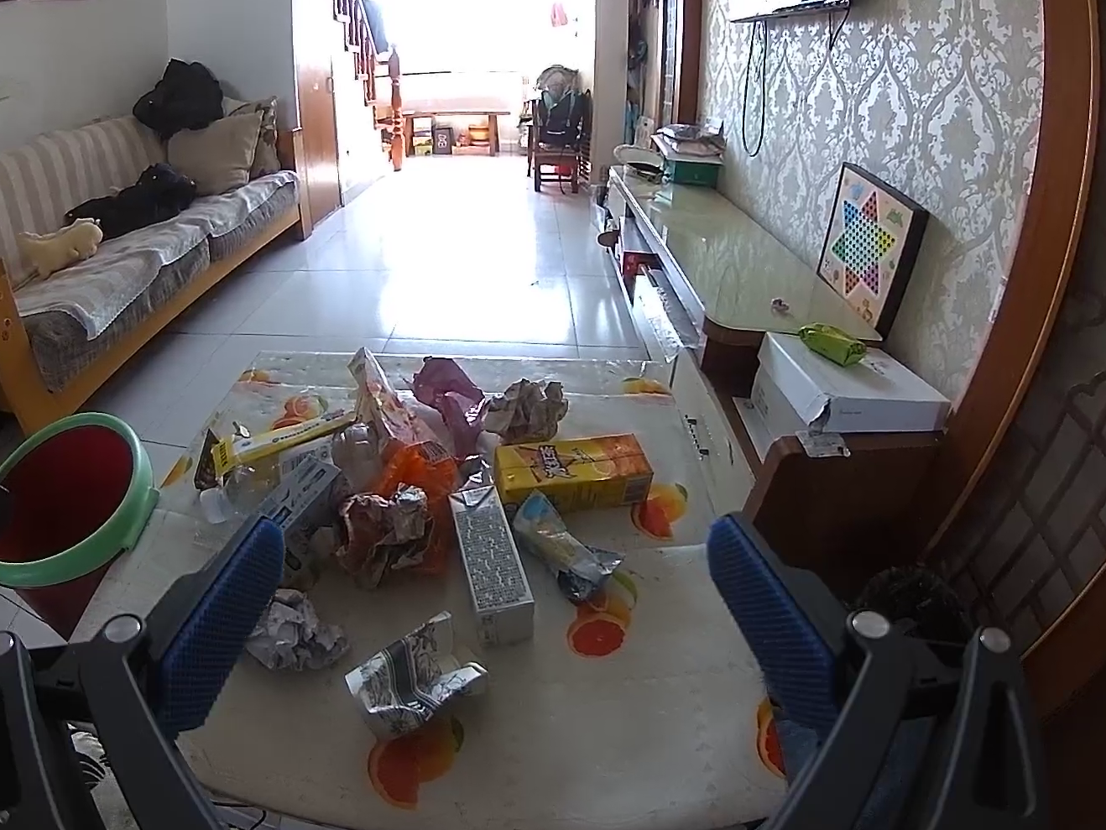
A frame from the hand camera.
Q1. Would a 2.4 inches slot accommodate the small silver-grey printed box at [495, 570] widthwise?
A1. Yes

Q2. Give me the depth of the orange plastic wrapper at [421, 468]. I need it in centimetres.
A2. 39.0 centimetres

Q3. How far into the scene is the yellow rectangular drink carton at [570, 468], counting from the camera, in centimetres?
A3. 42.6 centimetres

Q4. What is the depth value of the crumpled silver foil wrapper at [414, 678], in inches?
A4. 10.7 inches

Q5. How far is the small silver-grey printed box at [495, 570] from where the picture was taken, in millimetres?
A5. 320 millimetres

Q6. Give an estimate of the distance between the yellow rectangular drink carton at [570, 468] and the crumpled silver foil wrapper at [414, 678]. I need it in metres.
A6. 0.217 metres

